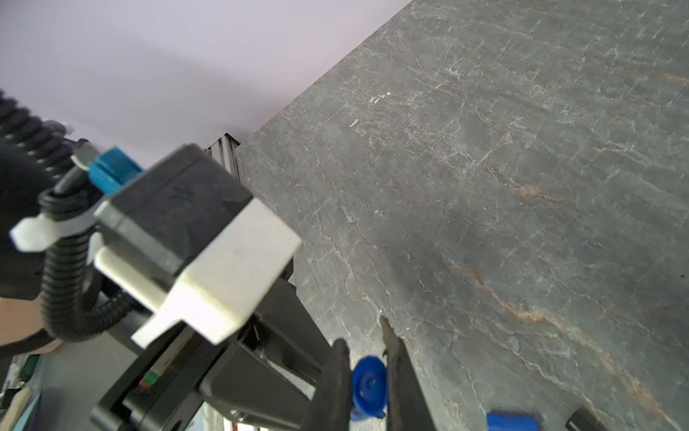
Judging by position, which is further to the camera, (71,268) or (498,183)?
(498,183)

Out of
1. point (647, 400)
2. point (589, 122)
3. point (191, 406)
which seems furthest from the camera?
point (589, 122)

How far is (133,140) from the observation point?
23.98 inches

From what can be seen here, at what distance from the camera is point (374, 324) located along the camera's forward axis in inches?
12.92

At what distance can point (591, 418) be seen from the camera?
0.218m

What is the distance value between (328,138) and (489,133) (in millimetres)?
245

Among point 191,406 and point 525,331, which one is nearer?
point 191,406

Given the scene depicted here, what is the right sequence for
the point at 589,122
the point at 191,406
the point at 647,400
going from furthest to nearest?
the point at 589,122 > the point at 647,400 > the point at 191,406

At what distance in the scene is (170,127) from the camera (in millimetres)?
607

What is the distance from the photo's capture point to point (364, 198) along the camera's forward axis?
39.9 centimetres

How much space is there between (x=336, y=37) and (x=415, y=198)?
37.3cm

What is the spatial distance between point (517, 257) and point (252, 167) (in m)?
0.443

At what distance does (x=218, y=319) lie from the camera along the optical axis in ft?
0.284

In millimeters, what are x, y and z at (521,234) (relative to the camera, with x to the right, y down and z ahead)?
(171, 16, 284)

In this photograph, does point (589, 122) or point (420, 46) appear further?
point (420, 46)

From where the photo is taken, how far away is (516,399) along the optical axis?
0.804 feet

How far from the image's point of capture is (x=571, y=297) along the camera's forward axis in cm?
24.7

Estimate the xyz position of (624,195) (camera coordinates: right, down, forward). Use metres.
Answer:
(0.248, -0.017, 0.251)

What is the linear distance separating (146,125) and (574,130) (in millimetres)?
687

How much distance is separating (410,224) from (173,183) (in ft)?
0.957

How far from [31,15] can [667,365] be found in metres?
0.790

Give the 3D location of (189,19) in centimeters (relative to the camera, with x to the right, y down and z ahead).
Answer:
(-25.0, -29.9, 48.4)

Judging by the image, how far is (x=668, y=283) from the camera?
0.717 ft
